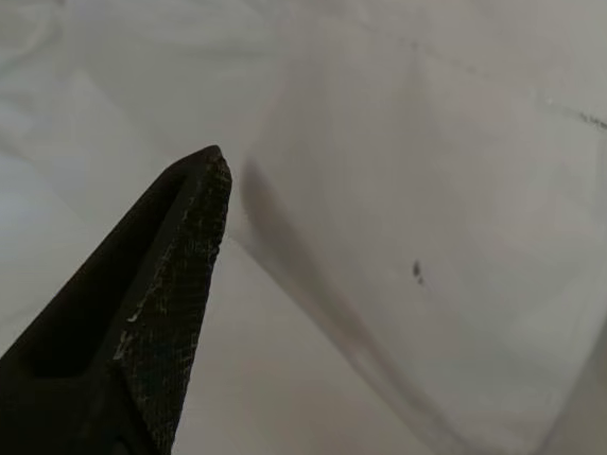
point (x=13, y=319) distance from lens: 230 mm
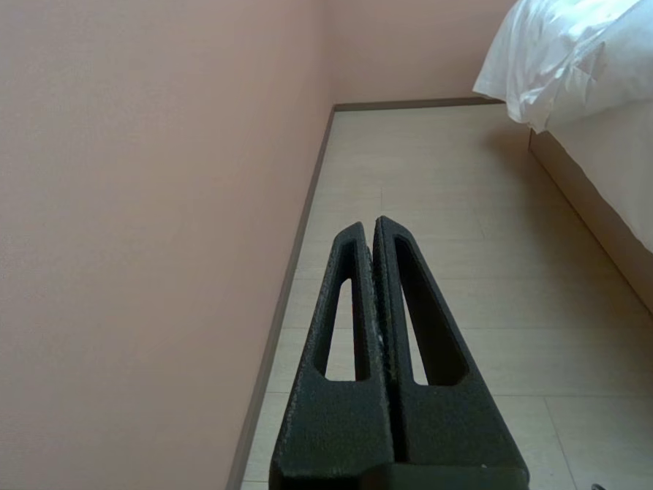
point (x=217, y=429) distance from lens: 751 mm
